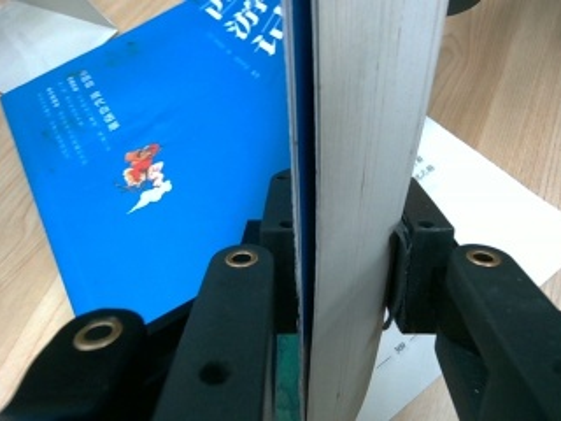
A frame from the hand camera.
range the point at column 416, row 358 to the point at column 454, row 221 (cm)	6.3
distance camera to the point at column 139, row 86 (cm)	20.1
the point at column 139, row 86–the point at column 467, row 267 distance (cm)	18.5
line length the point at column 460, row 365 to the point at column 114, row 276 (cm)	13.1
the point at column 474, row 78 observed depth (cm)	20.7
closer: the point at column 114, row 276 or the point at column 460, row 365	point at column 460, row 365
